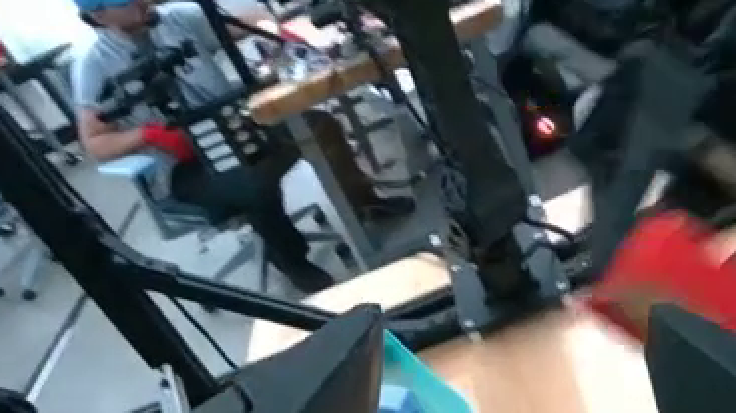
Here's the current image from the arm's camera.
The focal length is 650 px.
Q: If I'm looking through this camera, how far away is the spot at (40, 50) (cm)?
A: That's 518.7 cm.
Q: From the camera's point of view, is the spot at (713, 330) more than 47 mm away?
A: yes
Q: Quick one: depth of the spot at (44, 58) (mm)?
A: It's roughly 5224 mm from the lens.
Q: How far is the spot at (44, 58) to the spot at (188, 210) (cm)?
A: approx 356.8 cm
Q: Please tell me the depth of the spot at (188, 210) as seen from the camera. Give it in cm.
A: Maybe 232.8 cm.
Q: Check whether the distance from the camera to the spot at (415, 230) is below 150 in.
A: yes
